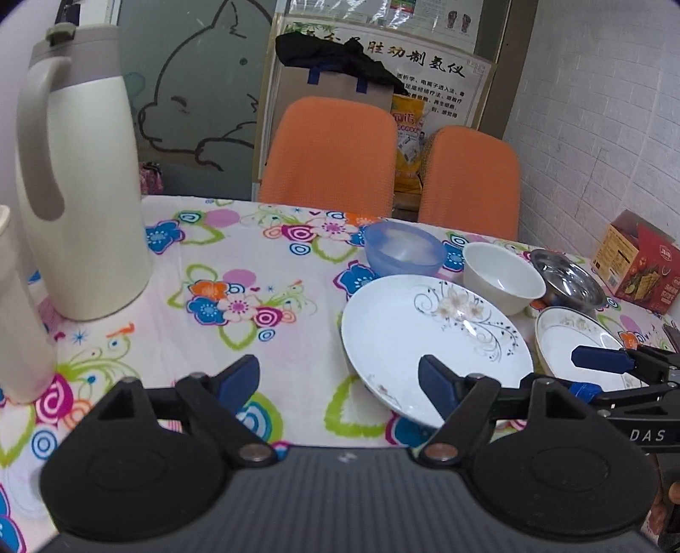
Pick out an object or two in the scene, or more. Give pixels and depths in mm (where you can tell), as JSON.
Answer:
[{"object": "flowered tablecloth", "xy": [255, 306], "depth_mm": 297}, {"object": "red carton", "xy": [638, 268]}, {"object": "cream thermos jug", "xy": [81, 170]}]

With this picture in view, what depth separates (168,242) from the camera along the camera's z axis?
1.149 feet

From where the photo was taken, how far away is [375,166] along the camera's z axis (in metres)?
0.851

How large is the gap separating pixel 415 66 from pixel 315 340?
1.311 meters

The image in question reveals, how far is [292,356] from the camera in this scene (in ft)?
0.847

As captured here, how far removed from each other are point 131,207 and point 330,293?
22.2 cm

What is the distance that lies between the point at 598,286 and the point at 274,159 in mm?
838

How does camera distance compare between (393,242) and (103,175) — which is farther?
(393,242)

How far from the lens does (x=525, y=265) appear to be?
0.385 m

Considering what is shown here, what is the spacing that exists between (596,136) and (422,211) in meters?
0.683

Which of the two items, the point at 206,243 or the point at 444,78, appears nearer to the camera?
the point at 206,243

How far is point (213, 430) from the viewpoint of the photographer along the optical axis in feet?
0.217

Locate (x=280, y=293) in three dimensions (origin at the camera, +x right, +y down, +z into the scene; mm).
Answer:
(-73, 11, 321)

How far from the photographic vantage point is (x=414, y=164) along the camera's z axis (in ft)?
4.086

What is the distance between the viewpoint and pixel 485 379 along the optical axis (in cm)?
10.1

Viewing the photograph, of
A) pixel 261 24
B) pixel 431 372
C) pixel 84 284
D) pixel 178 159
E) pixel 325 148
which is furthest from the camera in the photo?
pixel 178 159

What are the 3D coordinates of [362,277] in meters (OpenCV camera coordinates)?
(0.013, -0.006, 0.369)

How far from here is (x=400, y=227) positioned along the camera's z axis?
1.332 ft
